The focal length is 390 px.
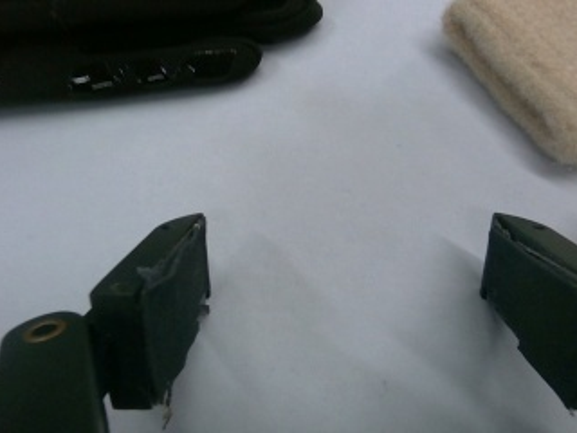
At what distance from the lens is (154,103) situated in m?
0.144

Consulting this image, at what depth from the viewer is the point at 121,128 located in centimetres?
13.9

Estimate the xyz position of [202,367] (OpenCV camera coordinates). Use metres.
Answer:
(-0.021, 0.037, 0.099)

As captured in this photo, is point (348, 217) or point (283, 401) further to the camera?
point (348, 217)

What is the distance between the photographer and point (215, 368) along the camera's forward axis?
9.8cm

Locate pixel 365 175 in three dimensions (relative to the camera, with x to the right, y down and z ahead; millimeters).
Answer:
(24, -13, 123)

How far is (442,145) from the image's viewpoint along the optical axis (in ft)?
0.416

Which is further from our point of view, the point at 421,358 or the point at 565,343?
the point at 421,358

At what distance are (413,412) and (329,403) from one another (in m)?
0.020

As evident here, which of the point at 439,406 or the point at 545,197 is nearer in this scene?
the point at 439,406

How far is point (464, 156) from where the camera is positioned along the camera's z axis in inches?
4.89

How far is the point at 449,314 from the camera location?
0.100 m

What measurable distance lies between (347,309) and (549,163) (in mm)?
82

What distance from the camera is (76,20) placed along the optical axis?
0.137 metres

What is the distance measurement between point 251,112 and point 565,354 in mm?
113

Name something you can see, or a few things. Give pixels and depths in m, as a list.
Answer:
- cream gloves (563, 73): 0.113 m

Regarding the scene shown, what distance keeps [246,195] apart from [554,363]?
0.088 metres

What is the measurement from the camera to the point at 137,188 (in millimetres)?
126
